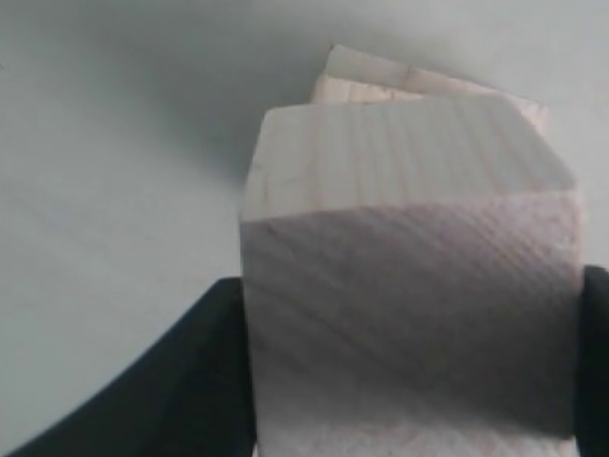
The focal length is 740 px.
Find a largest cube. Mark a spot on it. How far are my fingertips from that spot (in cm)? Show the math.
Where the fingertips would meet: at (407, 331), depth: about 12.0 cm
Largest cube: at (411, 265), depth: about 10.4 cm
Forward = object depth - fingertip depth = 10.4 - 12.0 = -1.6 cm
Right of the fingertips: about 0.0 cm
Down from the fingertips: about -1.4 cm
Total distance = sqrt(forward^2 + right^2 + down^2) = sqrt((-1.6)^2 + 0.0^2 + (-1.4)^2) = 2.1 cm
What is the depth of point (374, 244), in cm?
10.3
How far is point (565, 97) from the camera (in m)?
0.33
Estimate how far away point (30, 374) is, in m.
0.36
